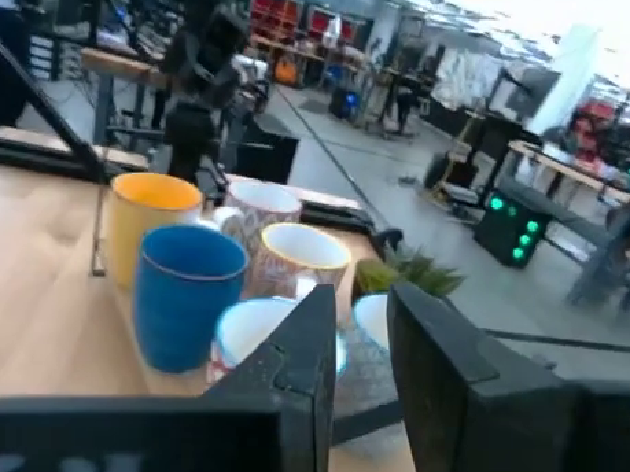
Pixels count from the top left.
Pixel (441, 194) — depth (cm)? 385.6 centimetres
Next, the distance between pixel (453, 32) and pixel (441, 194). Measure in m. 1.740 metres
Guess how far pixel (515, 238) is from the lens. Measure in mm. 3188 millimetres
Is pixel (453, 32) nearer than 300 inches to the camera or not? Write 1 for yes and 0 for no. 1
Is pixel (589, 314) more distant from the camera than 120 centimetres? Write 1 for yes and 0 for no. 1
